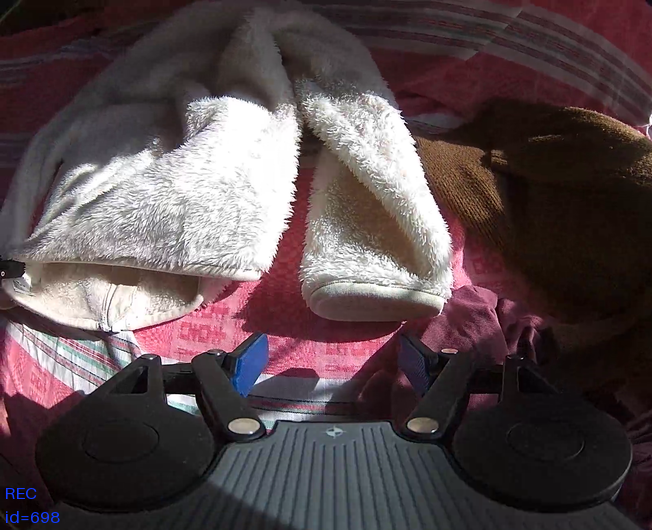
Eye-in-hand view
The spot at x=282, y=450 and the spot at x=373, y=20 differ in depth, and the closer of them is the spot at x=282, y=450.
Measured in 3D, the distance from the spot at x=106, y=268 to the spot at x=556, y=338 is 12.9 inches.
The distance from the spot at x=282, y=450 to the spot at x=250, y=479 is 0.4 inches.
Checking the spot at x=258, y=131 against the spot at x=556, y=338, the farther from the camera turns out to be the spot at x=258, y=131.
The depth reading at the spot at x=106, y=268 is 7.6 inches.
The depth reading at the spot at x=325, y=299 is 6.8 inches.
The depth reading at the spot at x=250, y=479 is 1.7 inches.
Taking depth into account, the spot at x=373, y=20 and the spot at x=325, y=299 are 12.5 inches apart.
